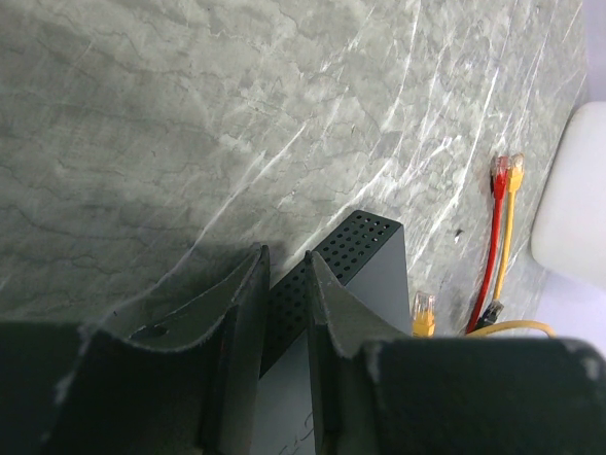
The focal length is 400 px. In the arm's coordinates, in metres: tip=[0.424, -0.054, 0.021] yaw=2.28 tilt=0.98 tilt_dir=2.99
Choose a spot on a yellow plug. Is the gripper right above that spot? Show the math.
Yellow plug: at (424, 301)
Where the gripper would land: (267, 251)
Offset right in the picture ≈ 0.148 m
Offset up in the picture ≈ -0.084 m
Picture right, in the arm's axes = (cos(yaw), sin(yaw)) = (cos(2.28), sin(2.28)) = (-0.651, 0.759)
Picture up, in the arm's axes = (-sin(yaw), cos(yaw)) = (-0.759, -0.651)
Move = offset right × picture right + offset up × picture up = 0.148 × (-0.651, 0.759) + (-0.084) × (-0.759, -0.651) = (-0.033, 0.167) m
Target = tip + move = (0.424, -0.054) + (-0.033, 0.167) = (0.391, 0.113) m
Distance to move = √((-0.033)² + 0.167²) = 0.170 m
Lined up (within 0.02 m)? 0.170 ≥ 0.02, so no
